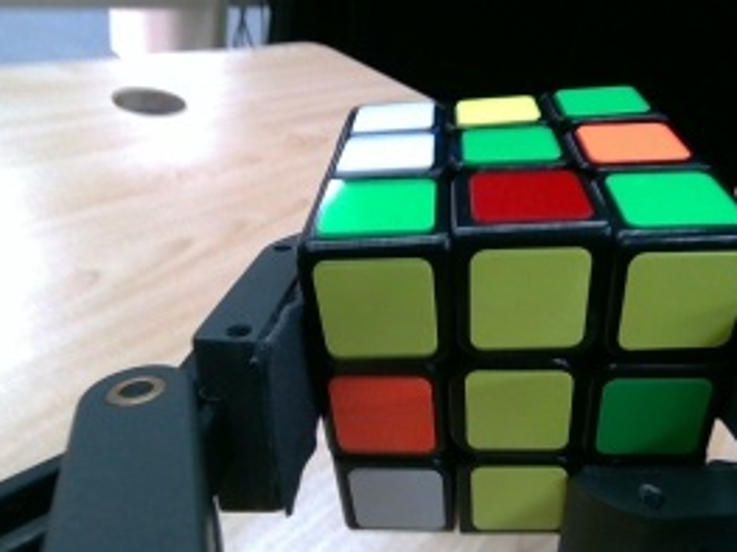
the cube at 528,334 depth estimate: 8 centimetres
line length the cube at 528,334 to the point at 65,79: 47 centimetres
depth of the point at 648,295: 7 centimetres
